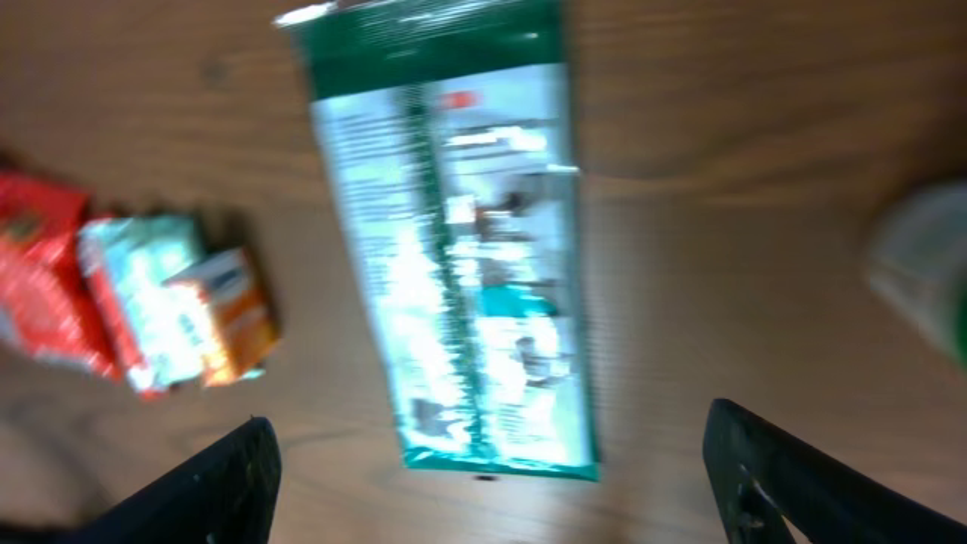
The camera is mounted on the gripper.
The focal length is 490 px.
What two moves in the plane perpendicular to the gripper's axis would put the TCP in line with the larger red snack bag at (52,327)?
Move the gripper 32.0 cm left and 11.8 cm down.

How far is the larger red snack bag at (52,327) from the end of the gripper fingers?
41.5 cm, roughly.

